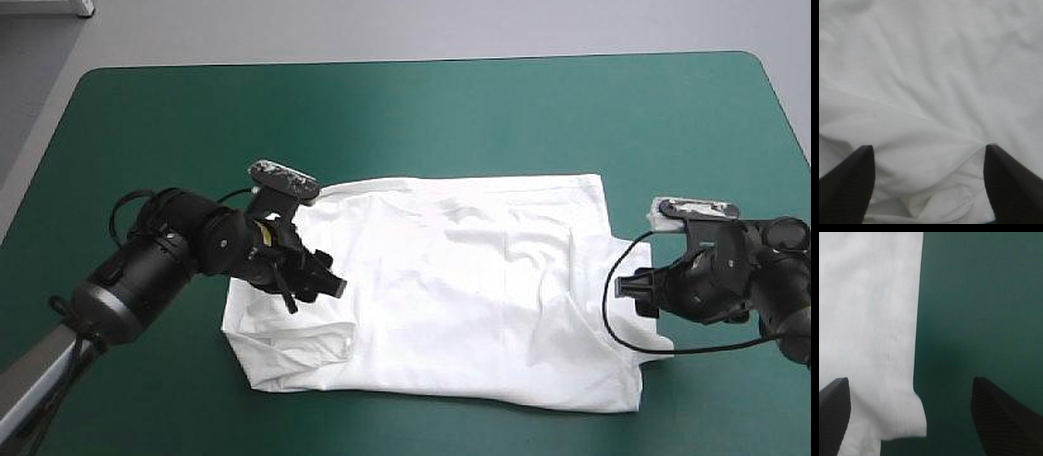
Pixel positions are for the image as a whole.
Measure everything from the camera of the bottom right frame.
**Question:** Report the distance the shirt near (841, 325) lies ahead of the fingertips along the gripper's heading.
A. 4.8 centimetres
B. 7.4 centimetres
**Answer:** B

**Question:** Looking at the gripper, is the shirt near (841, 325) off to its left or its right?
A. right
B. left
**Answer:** B

